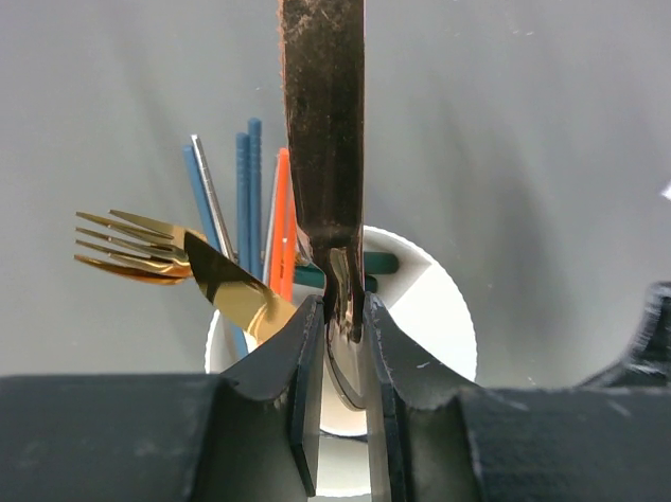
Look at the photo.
Of the spot at pixel (354,77) and the spot at pixel (602,484), which one is farther from the camera?
=> the spot at pixel (354,77)
How far off is the spot at pixel (518,220) from whoever took this picture? In centimetres, please.
=> 33.4 cm
Report the depth value at the spot at pixel (111,176). In centimetres, please.
=> 30.4 cm
In this picture, how far from the camera is the spot at pixel (218,205)? In centimetres, please.
=> 31.0 cm
how far is the spot at pixel (111,176) from the spot at pixel (64,337) in real life
In centimetres, please.
=> 12.2 cm
